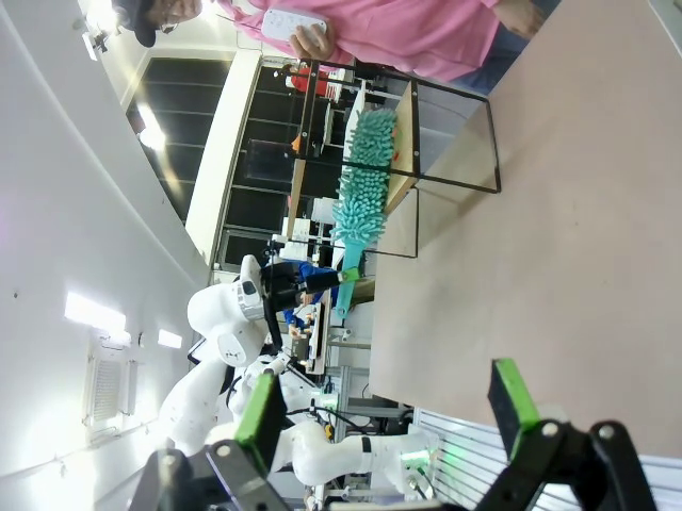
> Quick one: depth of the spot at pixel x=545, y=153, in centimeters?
44.1 cm
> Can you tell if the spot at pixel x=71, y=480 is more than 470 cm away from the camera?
no
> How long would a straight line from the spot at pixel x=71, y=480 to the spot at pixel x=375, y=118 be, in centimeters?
296.9 cm
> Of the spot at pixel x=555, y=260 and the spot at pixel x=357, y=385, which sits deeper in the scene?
the spot at pixel x=357, y=385
